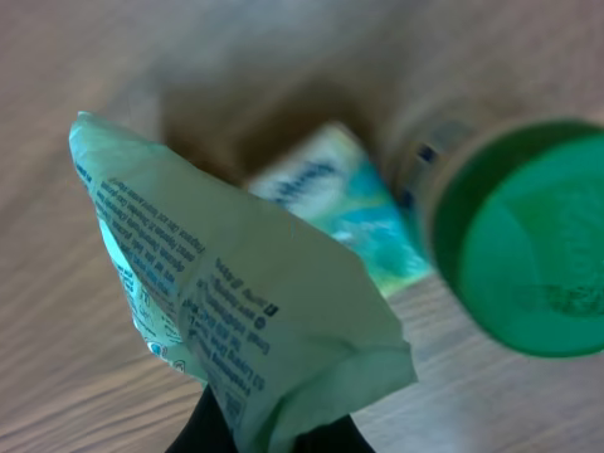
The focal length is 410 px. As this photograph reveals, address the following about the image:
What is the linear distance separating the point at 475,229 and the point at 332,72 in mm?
99

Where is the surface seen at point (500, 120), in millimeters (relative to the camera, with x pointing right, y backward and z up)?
(89, -186, 48)

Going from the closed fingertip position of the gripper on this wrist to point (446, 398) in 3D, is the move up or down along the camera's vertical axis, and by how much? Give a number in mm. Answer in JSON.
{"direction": "down", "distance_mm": 66}

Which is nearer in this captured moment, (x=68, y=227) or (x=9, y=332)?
(x=68, y=227)

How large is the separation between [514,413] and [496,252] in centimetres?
18.0

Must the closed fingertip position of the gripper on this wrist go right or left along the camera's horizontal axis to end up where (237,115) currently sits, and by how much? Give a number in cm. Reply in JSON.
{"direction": "left", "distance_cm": 2.5}

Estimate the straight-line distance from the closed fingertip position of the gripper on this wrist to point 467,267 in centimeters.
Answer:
6.1

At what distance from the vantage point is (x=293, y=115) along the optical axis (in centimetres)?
18.4

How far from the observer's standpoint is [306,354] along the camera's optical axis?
7.0 cm

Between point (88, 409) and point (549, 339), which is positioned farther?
point (88, 409)

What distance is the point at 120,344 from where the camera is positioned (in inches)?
8.87

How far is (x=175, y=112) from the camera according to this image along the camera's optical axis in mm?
182

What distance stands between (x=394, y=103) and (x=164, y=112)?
104 millimetres

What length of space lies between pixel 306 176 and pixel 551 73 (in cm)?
11.8

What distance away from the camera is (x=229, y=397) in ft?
0.230

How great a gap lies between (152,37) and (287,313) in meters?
0.151

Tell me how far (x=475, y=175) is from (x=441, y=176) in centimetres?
1.8

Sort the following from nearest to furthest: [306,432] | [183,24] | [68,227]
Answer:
[306,432]
[183,24]
[68,227]

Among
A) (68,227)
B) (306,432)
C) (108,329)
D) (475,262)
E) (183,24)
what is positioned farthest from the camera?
(108,329)

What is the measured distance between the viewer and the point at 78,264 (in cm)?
20.8

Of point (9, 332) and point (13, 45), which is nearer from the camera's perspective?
point (13, 45)

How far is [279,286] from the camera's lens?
7.8cm

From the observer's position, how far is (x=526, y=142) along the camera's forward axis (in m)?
0.116

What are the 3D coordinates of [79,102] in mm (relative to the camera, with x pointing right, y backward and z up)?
(-101, -180, 56)

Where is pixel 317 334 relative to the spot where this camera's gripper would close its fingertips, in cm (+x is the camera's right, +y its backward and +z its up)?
(0.7, 2.3, 1.6)

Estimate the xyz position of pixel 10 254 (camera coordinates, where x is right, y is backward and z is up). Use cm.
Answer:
(-15.2, -20.5, -1.5)

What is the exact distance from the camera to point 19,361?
22.9cm
